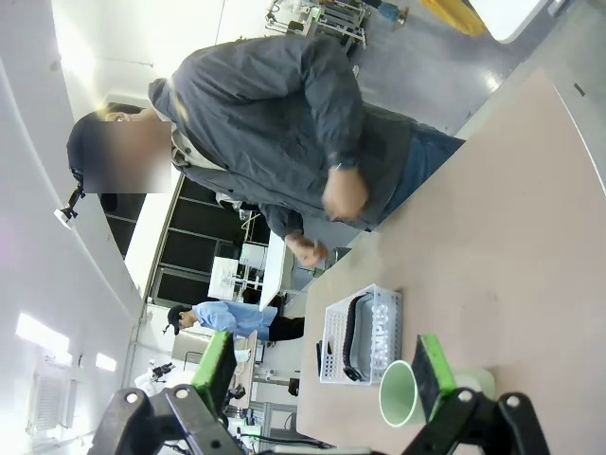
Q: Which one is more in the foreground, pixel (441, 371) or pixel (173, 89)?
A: Pixel (441, 371), I think.
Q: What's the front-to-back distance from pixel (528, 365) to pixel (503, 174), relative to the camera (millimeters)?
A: That's about 129mm.
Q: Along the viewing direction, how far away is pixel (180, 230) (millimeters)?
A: 5905mm, roughly.
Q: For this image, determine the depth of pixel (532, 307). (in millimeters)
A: Roughly 384mm.
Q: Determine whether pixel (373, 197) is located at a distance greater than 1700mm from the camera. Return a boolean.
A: False
